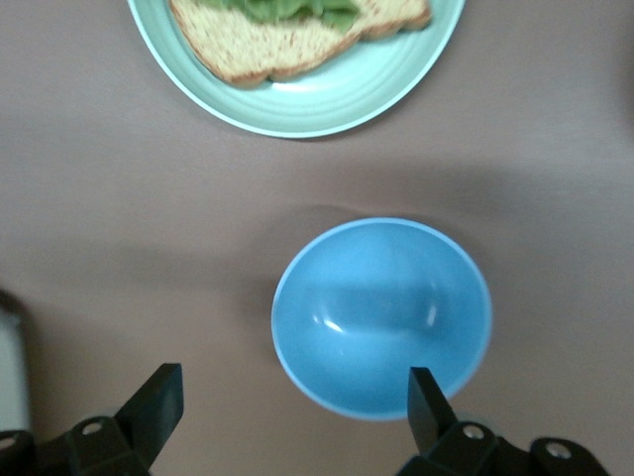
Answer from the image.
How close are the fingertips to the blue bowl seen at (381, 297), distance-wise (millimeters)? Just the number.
132
